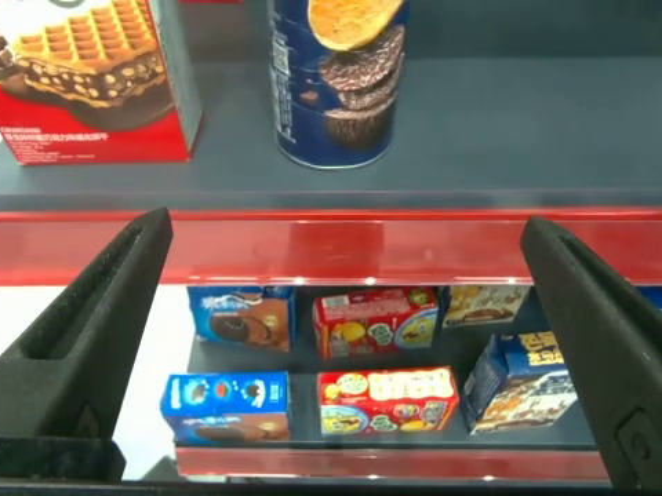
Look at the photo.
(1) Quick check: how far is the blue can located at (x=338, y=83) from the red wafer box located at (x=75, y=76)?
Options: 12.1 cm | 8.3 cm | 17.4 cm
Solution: 12.1 cm
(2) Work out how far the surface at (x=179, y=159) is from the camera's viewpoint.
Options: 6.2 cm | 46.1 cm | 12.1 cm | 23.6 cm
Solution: 23.6 cm
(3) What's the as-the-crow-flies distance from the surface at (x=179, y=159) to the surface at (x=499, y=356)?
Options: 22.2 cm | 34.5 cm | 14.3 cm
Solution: 34.5 cm
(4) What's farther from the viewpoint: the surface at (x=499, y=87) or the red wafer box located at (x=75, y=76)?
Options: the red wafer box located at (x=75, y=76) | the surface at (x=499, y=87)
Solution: the surface at (x=499, y=87)
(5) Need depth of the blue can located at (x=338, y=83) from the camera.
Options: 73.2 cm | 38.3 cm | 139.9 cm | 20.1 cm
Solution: 20.1 cm
